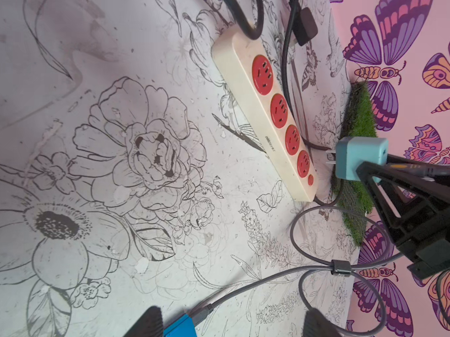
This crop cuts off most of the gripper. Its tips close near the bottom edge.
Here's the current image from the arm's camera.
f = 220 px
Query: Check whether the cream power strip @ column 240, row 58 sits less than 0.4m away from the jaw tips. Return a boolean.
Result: true
